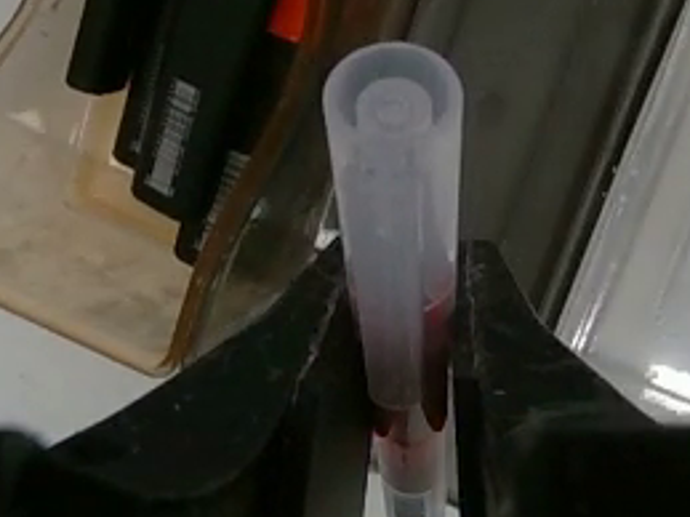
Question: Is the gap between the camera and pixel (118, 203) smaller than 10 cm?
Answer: No.

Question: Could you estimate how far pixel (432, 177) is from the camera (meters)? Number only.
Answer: 0.096

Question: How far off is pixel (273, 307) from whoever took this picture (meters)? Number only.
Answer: 0.116

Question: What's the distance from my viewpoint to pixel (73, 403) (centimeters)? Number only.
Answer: 35.1

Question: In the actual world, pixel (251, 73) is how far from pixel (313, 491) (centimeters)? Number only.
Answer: 20.3

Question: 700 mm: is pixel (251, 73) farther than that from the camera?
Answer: No.

